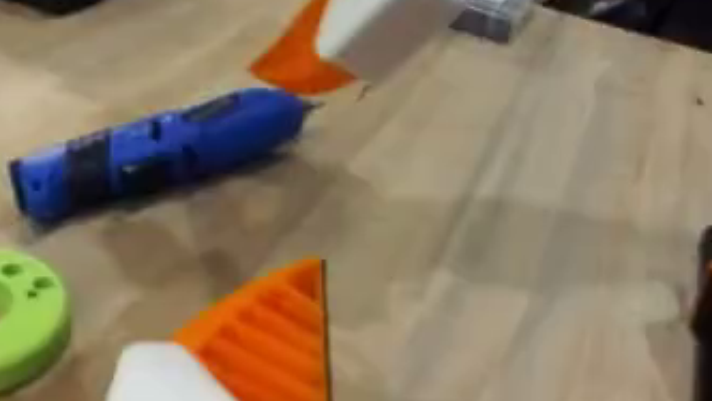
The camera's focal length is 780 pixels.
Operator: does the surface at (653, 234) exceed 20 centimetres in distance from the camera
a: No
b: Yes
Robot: b
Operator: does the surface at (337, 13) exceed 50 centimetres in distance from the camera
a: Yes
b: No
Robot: b
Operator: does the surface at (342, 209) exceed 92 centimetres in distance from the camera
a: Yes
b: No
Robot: b
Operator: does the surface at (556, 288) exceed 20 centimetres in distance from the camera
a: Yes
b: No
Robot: a
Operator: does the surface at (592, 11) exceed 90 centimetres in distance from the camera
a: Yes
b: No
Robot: a
